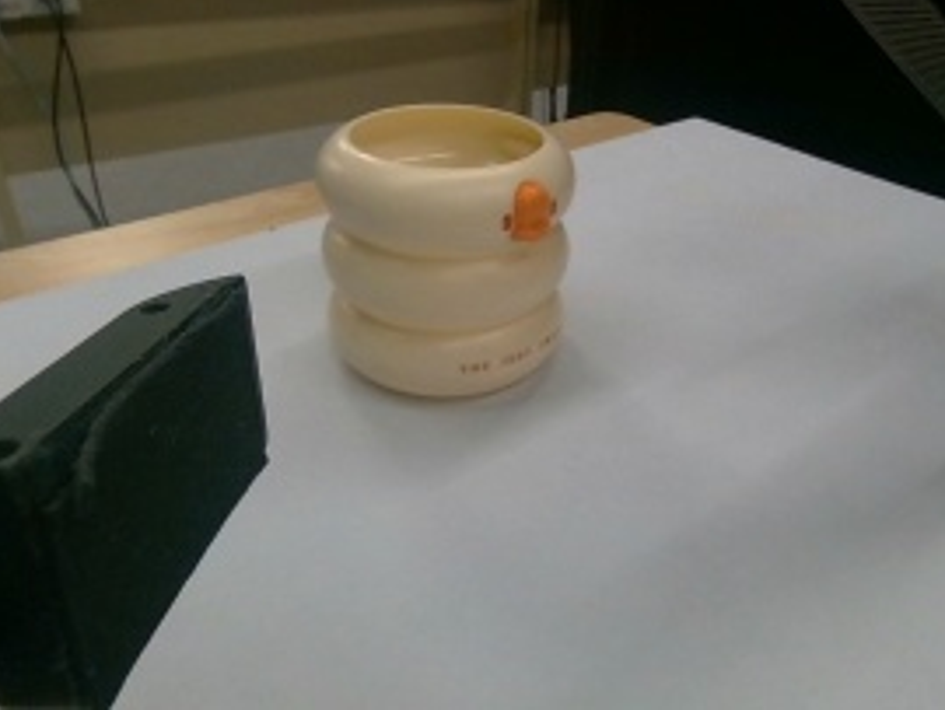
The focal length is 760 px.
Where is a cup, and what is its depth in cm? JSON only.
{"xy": [442, 250], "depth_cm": 27.5}
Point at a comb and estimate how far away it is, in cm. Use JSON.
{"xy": [932, 43], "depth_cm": 24.7}
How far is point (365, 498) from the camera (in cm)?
26.9
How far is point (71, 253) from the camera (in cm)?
44.3
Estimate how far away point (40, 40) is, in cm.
128.9
